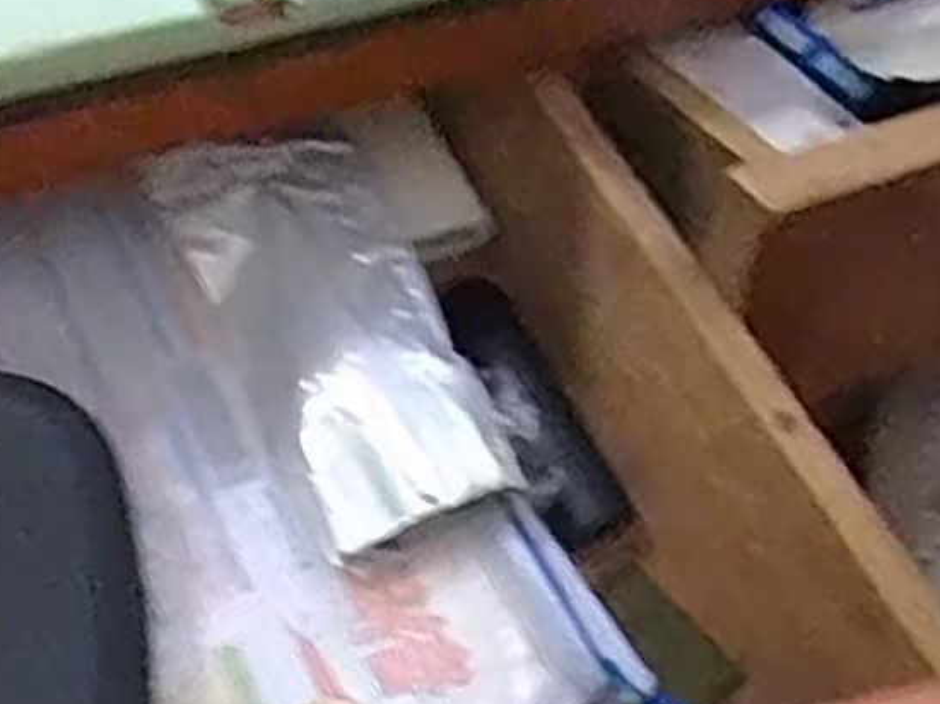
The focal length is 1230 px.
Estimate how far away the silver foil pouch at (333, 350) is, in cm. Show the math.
Opposite edges: (235, 141), (420, 525)
Actual size ~ 17.0 cm
Apparent size = sqrt((420 - 235)**2 + (525 - 141)**2) = 426 px
Depth = focal length * actual size / apparent size = 1230 * 17.0 / 426 = 49.1 cm
